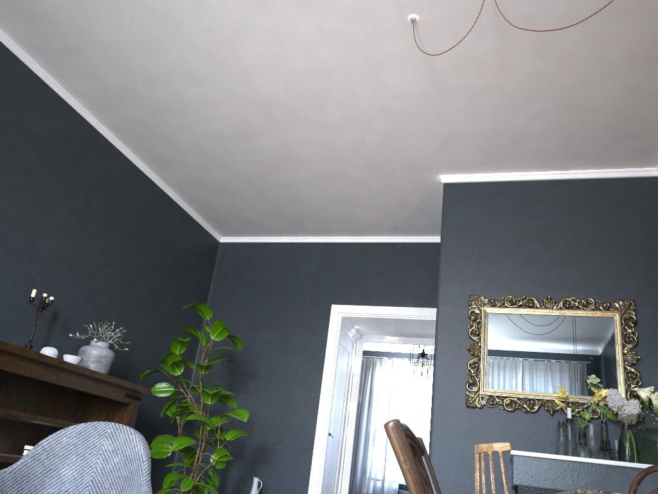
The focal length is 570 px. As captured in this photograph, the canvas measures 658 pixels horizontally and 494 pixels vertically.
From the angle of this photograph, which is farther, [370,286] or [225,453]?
[370,286]

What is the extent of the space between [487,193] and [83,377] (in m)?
3.09

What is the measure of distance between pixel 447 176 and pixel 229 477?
10.7ft

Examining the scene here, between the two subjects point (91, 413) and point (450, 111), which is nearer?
point (450, 111)

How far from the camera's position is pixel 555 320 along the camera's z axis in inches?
149

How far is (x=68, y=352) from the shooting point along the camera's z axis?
13.3 feet

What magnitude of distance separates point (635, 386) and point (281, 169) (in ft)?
9.71

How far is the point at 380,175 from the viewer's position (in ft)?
14.9

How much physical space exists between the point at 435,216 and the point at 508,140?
1.30 meters

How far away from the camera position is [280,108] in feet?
12.7

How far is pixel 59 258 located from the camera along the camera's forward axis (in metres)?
3.97

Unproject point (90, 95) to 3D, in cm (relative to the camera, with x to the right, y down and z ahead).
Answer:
(-167, -113, 401)

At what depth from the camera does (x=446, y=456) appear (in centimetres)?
367

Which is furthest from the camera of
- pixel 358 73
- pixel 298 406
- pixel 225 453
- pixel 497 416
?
pixel 298 406

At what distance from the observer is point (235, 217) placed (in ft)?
18.5

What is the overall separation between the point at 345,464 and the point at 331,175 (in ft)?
9.90

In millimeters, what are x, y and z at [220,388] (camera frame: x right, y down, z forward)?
(-912, 1110, 4772)

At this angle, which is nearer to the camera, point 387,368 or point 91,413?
point 91,413

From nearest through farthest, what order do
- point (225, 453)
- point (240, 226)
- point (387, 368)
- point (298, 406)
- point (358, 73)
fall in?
point (358, 73) < point (225, 453) < point (298, 406) < point (240, 226) < point (387, 368)

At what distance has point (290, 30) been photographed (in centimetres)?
319

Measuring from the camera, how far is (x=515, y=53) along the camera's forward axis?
314cm

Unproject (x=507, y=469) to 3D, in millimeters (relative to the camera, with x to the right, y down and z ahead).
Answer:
(1109, 1324, 3543)

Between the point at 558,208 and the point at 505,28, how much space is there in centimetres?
158
